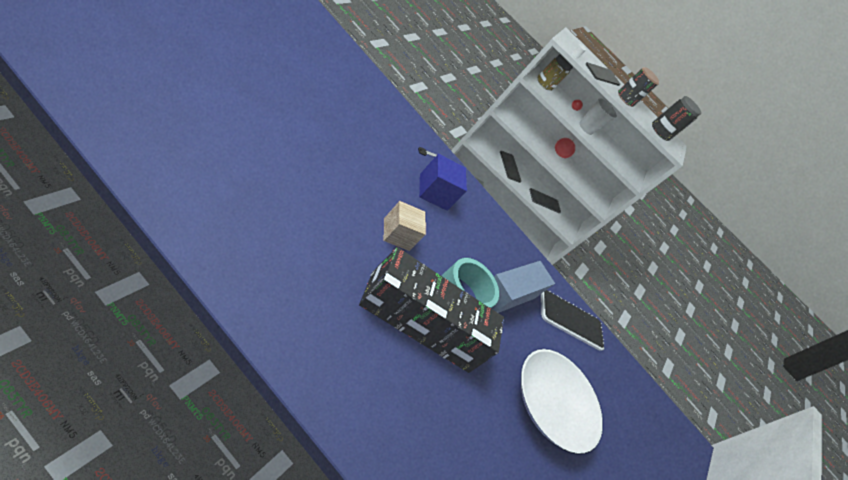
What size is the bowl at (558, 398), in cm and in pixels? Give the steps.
True size ≈ 16.9 cm
Opposite edges: (533, 353), (588, 450)
Size in pixels = √((588 - 533)² + (450 - 353)²) = 112 px
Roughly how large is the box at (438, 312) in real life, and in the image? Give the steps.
True size ≈ 21.7 cm
Opposite edges: (372, 272), (498, 350)
Size in pixels = √((498 - 372)² + (350 - 272)²) = 148 px
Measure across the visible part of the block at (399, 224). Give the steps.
True size ≈ 7.1 cm
Opposite edges: (385, 218), (424, 234)
Size in pixels = √((424 - 385)² + (234 - 218)²) = 42 px
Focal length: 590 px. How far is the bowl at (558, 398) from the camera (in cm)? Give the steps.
Distance from the camera = focal length · true size / size in pixels = 590 · 16.9 / 112 = 89.0 cm
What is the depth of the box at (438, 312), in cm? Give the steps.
Distance from the camera = focal length · true size / size in pixels = 590 · 21.7 / 148 = 86.5 cm
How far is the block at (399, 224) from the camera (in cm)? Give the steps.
Distance from the camera = focal length · true size / size in pixels = 590 · 7.1 / 42 = 99.7 cm
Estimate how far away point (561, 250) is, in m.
2.257
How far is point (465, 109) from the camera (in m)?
2.686
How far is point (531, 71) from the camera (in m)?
2.052
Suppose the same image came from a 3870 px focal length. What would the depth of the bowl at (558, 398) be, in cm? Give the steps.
Distance from the camera = focal length · true size / size in pixels = 3870 · 16.9 / 112 = 584.0 cm
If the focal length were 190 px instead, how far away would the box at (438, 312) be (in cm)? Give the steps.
Distance from the camera = focal length · true size / size in pixels = 190 · 21.7 / 148 = 27.9 cm
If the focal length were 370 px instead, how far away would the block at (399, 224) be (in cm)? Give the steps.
Distance from the camera = focal length · true size / size in pixels = 370 · 7.1 / 42 = 62.5 cm
